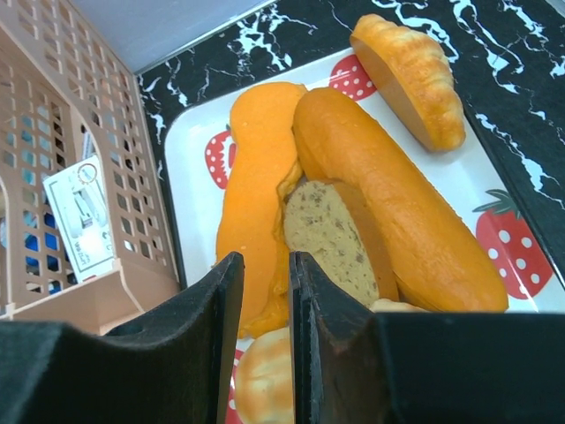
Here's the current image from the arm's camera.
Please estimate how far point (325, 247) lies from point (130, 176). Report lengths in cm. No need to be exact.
17cm
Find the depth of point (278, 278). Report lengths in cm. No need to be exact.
27cm
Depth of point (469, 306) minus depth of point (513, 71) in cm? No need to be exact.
-10cm
